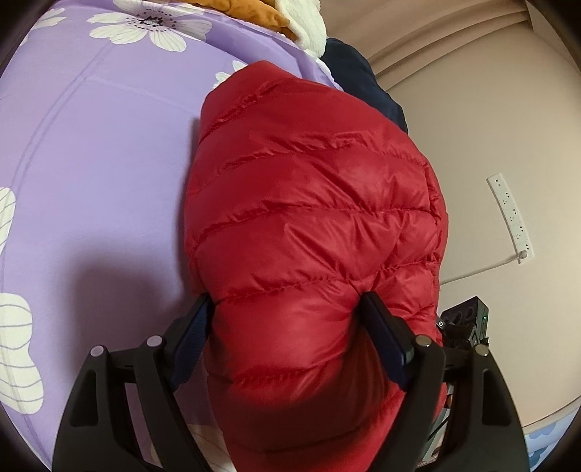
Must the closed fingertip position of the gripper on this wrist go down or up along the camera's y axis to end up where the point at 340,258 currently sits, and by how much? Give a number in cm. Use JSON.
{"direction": "up", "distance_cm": 2.6}

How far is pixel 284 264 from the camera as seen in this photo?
93 millimetres

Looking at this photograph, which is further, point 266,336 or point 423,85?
point 423,85

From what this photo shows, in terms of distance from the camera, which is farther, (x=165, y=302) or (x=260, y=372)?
(x=165, y=302)

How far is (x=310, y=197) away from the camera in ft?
0.330

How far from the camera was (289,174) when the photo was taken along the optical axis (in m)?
0.103

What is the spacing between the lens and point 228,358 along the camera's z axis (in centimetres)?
8.8

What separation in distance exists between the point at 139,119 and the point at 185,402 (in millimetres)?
240

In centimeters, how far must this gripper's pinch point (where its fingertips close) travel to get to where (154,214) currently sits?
11.6

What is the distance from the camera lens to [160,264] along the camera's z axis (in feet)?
0.445

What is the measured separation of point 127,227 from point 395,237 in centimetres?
17.0

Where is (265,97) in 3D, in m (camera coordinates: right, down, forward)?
(-0.018, -0.098, 0.132)

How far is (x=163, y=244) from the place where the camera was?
0.143m

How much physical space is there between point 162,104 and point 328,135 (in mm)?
197

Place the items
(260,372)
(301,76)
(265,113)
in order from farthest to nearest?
(301,76) → (265,113) → (260,372)

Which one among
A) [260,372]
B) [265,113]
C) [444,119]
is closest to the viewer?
[260,372]

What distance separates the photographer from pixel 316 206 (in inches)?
3.98

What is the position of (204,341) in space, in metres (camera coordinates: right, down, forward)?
(-0.042, 0.050, 0.095)

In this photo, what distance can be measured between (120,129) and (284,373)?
0.223 metres

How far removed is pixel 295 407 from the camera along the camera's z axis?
79mm

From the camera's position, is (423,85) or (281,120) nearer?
(281,120)

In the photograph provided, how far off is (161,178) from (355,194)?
152 millimetres

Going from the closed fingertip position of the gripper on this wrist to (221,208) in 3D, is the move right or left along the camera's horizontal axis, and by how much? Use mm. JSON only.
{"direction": "left", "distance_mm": 36}

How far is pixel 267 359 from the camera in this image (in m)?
0.083

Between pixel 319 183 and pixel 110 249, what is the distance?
5.37 inches

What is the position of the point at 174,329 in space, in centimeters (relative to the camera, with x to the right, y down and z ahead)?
(-4.9, 3.8, 7.9)

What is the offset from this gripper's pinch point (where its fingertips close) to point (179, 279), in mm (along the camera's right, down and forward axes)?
(-79, -6, 11)
